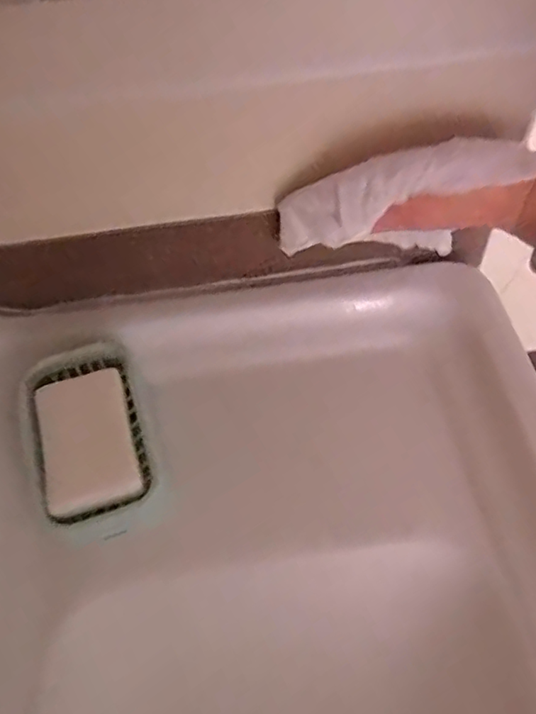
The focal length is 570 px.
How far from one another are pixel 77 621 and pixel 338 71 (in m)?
0.403

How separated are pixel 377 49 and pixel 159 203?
6.96 inches

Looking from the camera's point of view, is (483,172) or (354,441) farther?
(354,441)

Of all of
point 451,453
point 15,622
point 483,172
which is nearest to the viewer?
point 483,172

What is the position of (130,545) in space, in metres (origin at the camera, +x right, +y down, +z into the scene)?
(-0.101, 0.140, 0.422)

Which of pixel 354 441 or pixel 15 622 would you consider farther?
pixel 354 441

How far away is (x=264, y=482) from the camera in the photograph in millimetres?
450

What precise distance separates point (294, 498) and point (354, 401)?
9.2cm

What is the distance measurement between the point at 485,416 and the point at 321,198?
21.7 cm

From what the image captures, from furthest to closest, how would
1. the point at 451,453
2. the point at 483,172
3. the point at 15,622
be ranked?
the point at 451,453
the point at 15,622
the point at 483,172

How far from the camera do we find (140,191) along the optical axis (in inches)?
15.90

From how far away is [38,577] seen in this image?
400 millimetres

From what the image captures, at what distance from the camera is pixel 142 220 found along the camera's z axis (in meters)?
0.420

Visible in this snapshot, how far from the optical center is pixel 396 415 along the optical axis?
1.509 ft

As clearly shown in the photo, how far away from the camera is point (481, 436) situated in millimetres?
443

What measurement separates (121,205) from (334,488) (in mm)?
267

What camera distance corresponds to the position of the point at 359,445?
458mm

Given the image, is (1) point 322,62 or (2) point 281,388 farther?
(2) point 281,388

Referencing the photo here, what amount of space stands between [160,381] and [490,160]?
28.7cm

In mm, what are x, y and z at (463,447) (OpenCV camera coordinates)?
(158, 73, 445)

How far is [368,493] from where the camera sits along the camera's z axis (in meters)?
0.449

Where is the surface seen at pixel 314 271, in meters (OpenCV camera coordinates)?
(0.041, -0.073, 0.485)

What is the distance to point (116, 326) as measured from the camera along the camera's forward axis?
462 millimetres
